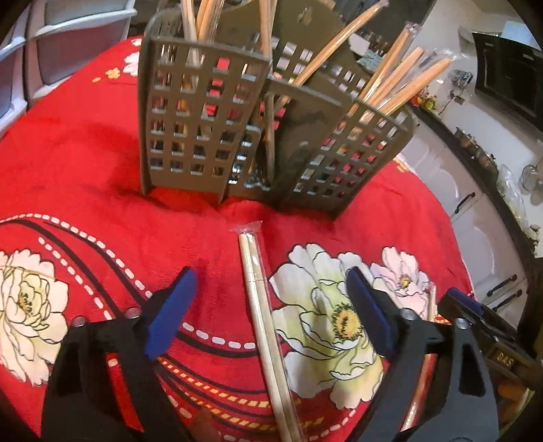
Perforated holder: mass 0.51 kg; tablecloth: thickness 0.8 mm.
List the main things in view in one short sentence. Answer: A dark perforated holder with wooden sticks or utensils, a red floral tablecloth, a pale stick lying on it, and black gripper fingers are in view.
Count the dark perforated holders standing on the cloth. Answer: One
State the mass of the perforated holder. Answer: 0.51 kg
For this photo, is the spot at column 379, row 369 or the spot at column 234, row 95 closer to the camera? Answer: the spot at column 234, row 95
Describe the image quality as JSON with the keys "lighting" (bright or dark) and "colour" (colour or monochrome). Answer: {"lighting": "bright", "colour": "colour"}
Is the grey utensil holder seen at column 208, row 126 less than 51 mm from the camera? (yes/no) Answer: no
